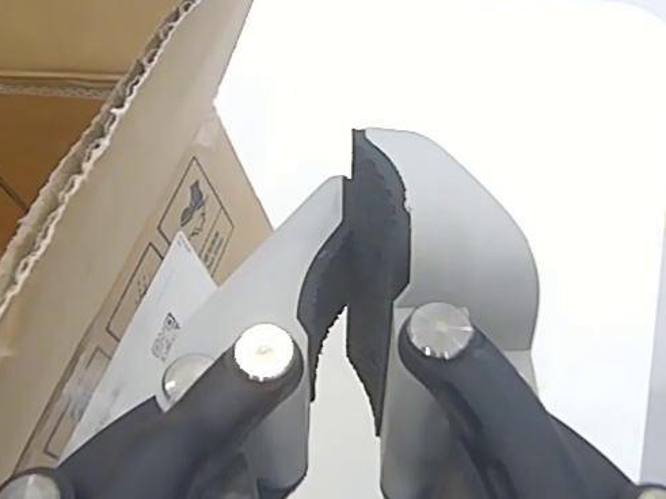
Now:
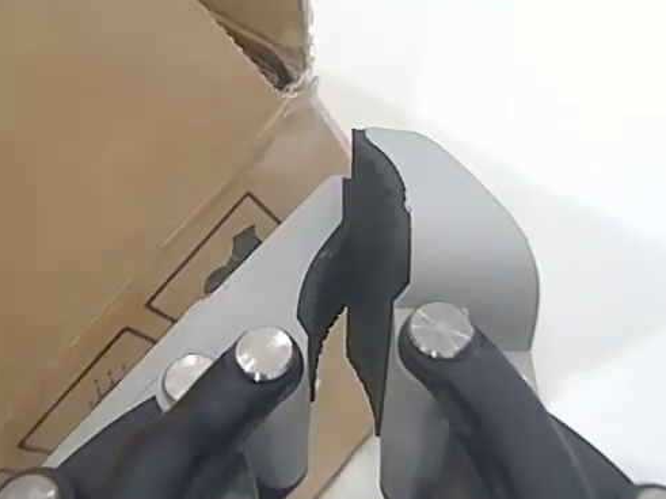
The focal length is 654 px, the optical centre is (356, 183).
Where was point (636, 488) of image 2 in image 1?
on the gripper
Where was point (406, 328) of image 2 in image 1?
on the gripper
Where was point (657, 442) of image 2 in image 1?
out of view
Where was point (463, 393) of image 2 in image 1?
on the gripper
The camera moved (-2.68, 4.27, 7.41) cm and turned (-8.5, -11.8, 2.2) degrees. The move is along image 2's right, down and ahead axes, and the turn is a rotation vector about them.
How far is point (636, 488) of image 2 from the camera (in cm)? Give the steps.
Match in image 1: it moves with the camera, so can't triangulate
Estimated depth ≈ 7.1 cm
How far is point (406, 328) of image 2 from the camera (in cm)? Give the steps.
Match in image 1: it moves with the camera, so can't triangulate
Estimated depth ≈ 8.6 cm
